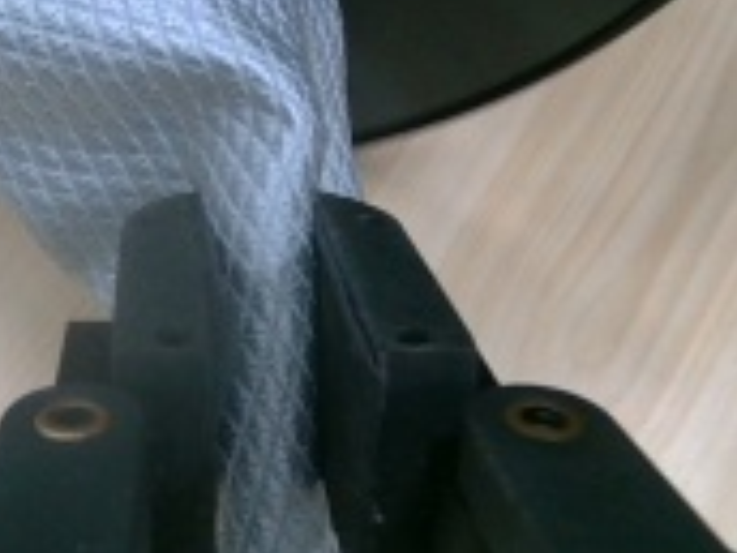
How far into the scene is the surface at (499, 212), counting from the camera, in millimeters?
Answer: 205
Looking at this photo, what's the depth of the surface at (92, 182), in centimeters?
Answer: 9.7
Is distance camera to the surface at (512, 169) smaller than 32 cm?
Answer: Yep
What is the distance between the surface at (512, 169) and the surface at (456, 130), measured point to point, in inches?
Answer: 0.6
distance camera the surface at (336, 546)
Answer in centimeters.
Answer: 9.3
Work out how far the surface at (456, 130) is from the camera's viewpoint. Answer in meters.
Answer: 0.206
